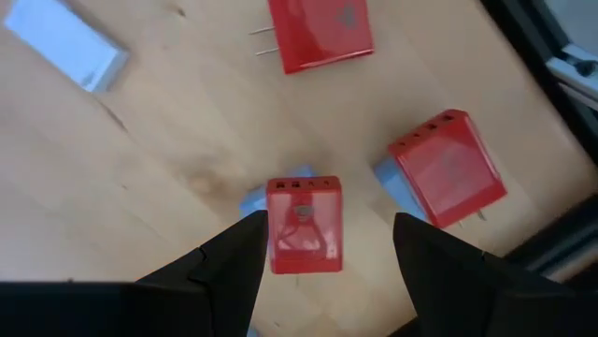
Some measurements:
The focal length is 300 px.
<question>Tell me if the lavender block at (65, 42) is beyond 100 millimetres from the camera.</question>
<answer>yes</answer>
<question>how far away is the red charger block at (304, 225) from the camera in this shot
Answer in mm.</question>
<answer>The camera is 181 millimetres from the red charger block at (304, 225).</answer>
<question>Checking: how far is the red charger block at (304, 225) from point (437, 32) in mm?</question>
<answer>I'd say 155 millimetres.</answer>
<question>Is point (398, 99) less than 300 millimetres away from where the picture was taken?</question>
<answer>yes</answer>
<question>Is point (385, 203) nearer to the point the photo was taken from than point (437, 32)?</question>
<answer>no</answer>
